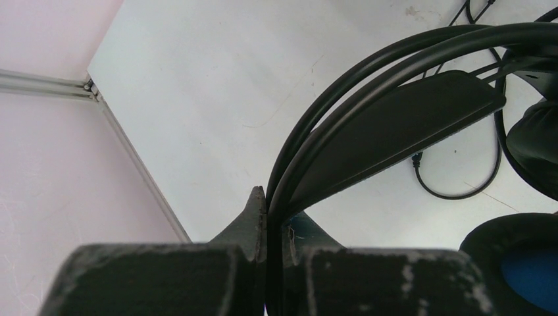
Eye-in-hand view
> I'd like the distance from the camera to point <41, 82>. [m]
approx. 0.588 m
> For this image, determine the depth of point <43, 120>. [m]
approx. 0.562 m
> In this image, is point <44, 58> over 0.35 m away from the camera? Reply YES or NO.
YES
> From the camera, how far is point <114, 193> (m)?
approx. 0.567 m
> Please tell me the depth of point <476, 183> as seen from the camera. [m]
approx. 0.321 m
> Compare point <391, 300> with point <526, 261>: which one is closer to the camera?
point <391, 300>
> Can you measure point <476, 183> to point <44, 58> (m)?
approx. 0.773 m
